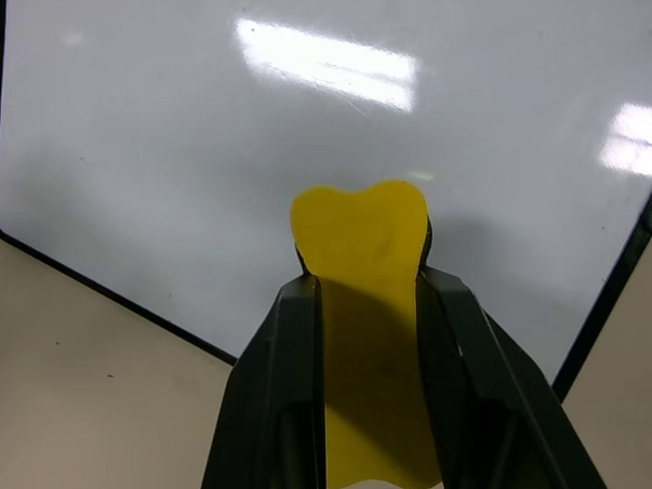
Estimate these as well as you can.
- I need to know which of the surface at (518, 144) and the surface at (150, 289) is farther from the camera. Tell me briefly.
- The surface at (150, 289), by depth.
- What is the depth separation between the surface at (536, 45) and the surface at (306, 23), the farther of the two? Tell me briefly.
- About 0.9 inches further away.
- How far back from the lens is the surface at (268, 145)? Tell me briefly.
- The camera is 6.4 inches from the surface at (268, 145).
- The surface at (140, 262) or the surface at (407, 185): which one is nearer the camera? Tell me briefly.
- The surface at (407, 185) is closest.
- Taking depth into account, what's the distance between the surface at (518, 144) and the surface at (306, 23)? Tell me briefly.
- I get 3.3 inches.
